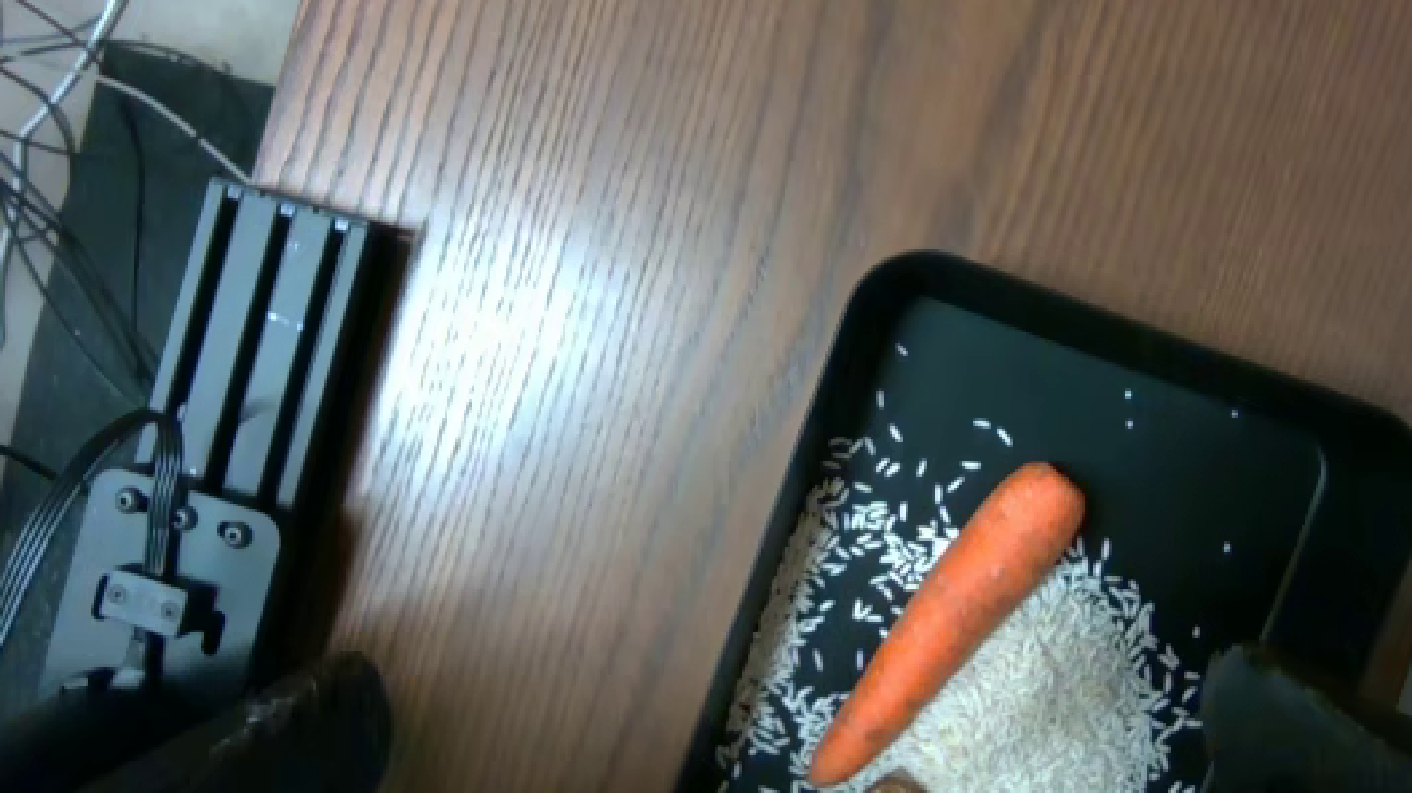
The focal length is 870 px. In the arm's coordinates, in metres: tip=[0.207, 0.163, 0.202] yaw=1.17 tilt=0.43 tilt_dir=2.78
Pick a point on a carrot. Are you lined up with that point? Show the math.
Carrot: pixel (995, 563)
Where the gripper would land: (804, 472)
Offset right in the image: about 0.061 m
Offset up in the image: about -0.027 m
Image right, in the arm's axes = (cos(yaw), sin(yaw)) = (cos(1.17), sin(1.17)) = (0.390, 0.921)
Image up, in the arm's axes = (-sin(yaw), cos(yaw)) = (-0.921, 0.390)
Move = offset right * image right + offset up * image up = 0.061 * (0.390, 0.921) + (-0.027) * (-0.921, 0.390) = (0.049, 0.046) m
Target = tip + move = (0.207, 0.163) + (0.049, 0.046) = (0.256, 0.209) m
Distance to move = sqrt(0.049^2 + 0.046^2) = 0.067 m
Lined up (within 0.02 m)? 0.067 >= 0.02, so no
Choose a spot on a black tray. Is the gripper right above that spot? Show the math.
Black tray: pixel (1257, 480)
Where the gripper would land: (804, 472)
Offset right in the image: about 0.155 m
Offset up in the image: about -0.003 m
Image right, in the arm's axes = (cos(yaw), sin(yaw)) = (cos(1.17), sin(1.17)) = (0.390, 0.921)
Image up, in the arm's axes = (-sin(yaw), cos(yaw)) = (-0.921, 0.390)
Move = offset right * image right + offset up * image up = 0.155 * (0.390, 0.921) + (-0.003) * (-0.921, 0.390) = (0.063, 0.142) m
Target = tip + move = (0.207, 0.163) + (0.063, 0.142) = (0.270, 0.305) m
Distance to move = sqrt(0.063^2 + 0.142^2) = 0.155 m
Lined up (within 0.02 m)? 0.155 >= 0.02, so no
